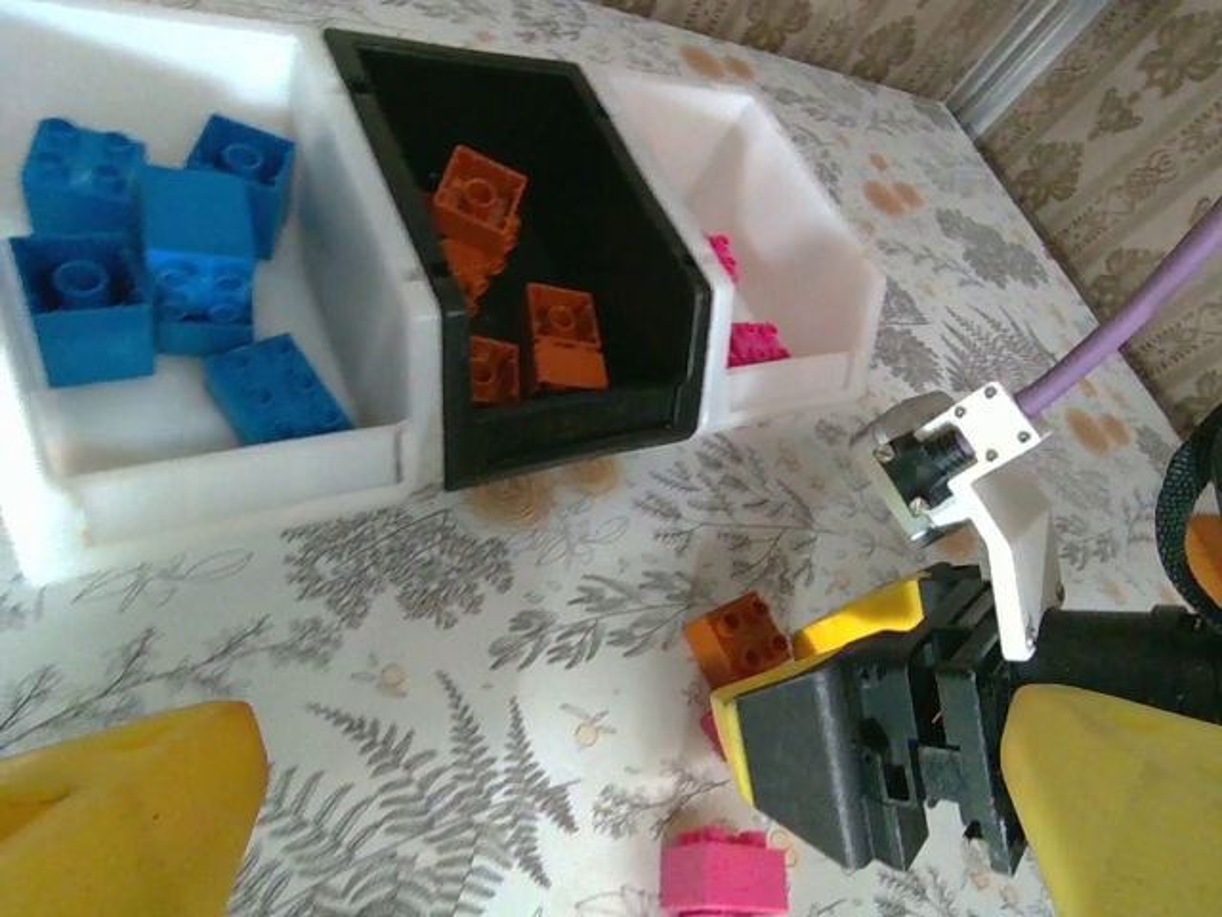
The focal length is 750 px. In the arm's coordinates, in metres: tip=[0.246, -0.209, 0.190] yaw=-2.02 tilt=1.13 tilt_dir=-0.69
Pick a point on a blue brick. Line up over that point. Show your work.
Blue brick: at (264, 386)
Spot straight below the gripper: (375, 878)
Offset right in the image: about -0.070 m
Offset up in the image: about 0.145 m
Image right, in the arm's axes = (cos(yaw), sin(yaw)) = (cos(-2.02), sin(-2.02)) = (-0.434, -0.901)
Image up, in the arm's axes = (-sin(yaw), cos(yaw)) = (0.901, -0.434)
Move = offset right * image right + offset up * image up = -0.070 * (-0.434, -0.901) + 0.145 * (0.901, -0.434) = (0.161, 0.000) m
New position = tip + move = (0.246, -0.209) + (0.161, 0.000) = (0.407, -0.209) m
Length of the move = sqrt(0.161^2 + 0.000^2) = 0.161 m
Lined up to begin with (within 0.02 m)? 0.161 >= 0.02, so no
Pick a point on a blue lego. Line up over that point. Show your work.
Blue lego: at (83, 281)
Spot straight below the gripper: (375, 878)
Offset right in the image: about -0.128 m
Offset up in the image: about 0.158 m
Image right, in the arm's axes = (cos(yaw), sin(yaw)) = (cos(-2.02), sin(-2.02)) = (-0.434, -0.901)
Image up, in the arm's axes = (-sin(yaw), cos(yaw)) = (0.901, -0.434)
Move = offset right * image right + offset up * image up = -0.128 * (-0.434, -0.901) + 0.158 * (0.901, -0.434) = (0.198, 0.047) m
New position = tip + move = (0.246, -0.209) + (0.198, 0.047) = (0.444, -0.162) m
Length of the move = sqrt(0.198^2 + 0.047^2) = 0.204 m
Lined up to begin with (within 0.02 m)? 0.204 >= 0.02, so no
